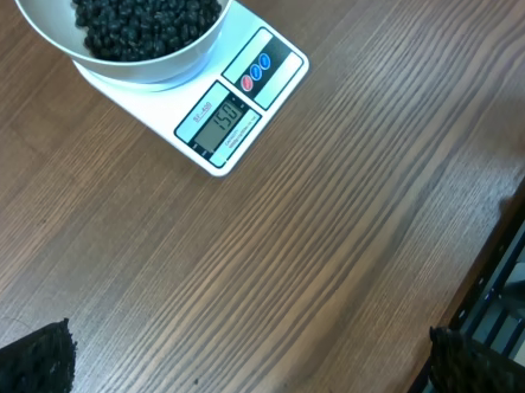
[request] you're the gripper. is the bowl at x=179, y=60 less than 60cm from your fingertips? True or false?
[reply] true
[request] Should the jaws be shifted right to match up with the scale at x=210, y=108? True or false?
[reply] false
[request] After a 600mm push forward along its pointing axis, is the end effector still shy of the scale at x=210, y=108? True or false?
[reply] false
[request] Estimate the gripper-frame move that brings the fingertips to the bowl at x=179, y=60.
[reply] left by 6.2cm / up by 4.6cm / forward by 24.2cm
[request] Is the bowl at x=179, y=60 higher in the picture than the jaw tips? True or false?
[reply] true
